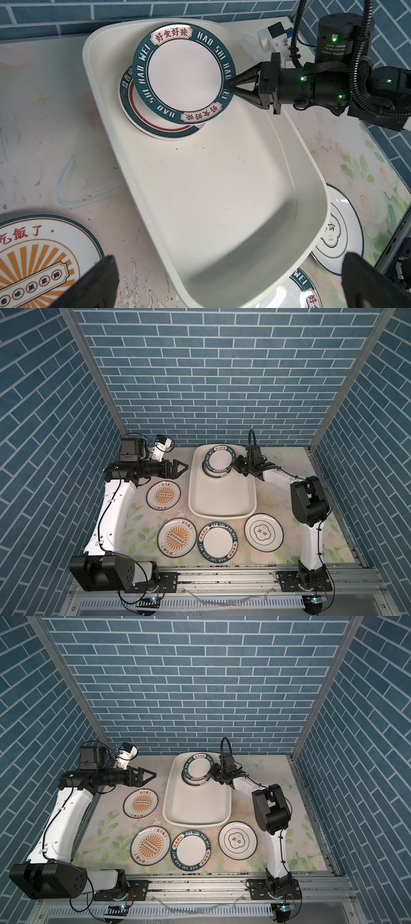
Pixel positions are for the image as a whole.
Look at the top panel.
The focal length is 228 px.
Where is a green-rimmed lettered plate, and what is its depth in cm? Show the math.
Position in the image: (185, 78)
Opposite edges: (183, 24), (183, 125)
Apparent span = 125 - 24 = 101 px
Physical span ~ 17.3 cm
Depth = focal length * physical span / apparent span = 228 * 17.3 / 101 = 39.1 cm
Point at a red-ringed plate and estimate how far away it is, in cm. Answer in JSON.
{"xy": [158, 125], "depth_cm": 42.0}
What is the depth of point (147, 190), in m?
0.381
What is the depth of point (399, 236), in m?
0.611
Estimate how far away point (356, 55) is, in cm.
29.1
